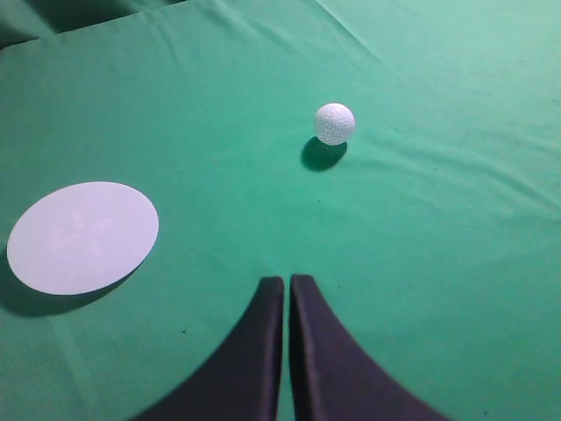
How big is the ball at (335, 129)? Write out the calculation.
True size ≈ 3.8 cm
Endpoints: (335, 103), (335, 145)
Size in the image = 145 - 103 = 42 px
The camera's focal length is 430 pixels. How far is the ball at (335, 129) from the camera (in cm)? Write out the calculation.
Distance = focal length · true size / size in the image = 430 · 3.8 / 42 = 38.9 cm
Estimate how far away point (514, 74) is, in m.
0.47
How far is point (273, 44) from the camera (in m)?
0.56
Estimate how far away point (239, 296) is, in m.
0.32
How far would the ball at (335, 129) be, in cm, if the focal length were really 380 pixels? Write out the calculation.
Distance = focal length · true size / size in the image = 380 · 3.8 / 42 = 34.4 cm
